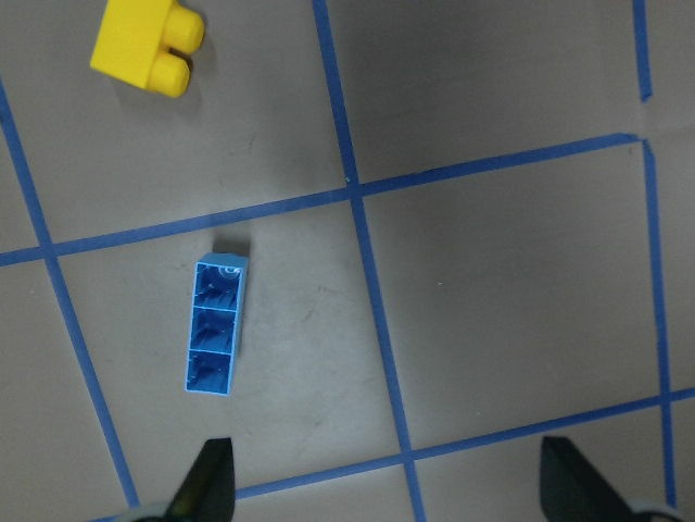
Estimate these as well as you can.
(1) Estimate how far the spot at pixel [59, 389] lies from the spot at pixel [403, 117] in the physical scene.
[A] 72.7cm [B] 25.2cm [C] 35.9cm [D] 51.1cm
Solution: C
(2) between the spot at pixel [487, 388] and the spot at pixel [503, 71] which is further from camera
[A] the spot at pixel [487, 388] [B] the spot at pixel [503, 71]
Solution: A
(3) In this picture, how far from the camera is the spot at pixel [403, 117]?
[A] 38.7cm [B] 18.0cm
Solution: A
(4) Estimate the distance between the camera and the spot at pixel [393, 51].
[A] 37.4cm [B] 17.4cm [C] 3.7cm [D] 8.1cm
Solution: A
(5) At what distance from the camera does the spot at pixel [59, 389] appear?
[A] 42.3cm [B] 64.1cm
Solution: A
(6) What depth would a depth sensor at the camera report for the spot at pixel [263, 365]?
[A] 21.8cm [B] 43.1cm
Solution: B
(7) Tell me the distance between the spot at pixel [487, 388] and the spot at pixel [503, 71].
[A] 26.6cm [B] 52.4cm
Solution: A
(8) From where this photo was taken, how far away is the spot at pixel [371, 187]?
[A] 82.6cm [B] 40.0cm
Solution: B
